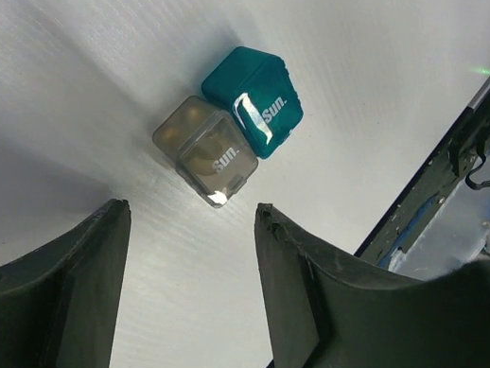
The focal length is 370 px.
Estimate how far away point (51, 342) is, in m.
0.069
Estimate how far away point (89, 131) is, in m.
0.131
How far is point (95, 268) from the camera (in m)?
0.097
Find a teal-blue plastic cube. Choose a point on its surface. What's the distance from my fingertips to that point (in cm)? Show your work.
Where the fingertips would meet: at (191, 209), depth ≈ 14.9 cm
Teal-blue plastic cube: at (250, 85), depth ≈ 13.7 cm
Forward = object depth − fingertip depth = 13.7 − 14.9 = -1.2 cm
Right of the fingertips ≈ 2.2 cm
Down from the fingertips ≈ -4.7 cm
Straight-line distance = √(forward² + right² + down²) = √((-1.2)² + 2.2² + (-4.7)²) = 5.3 cm
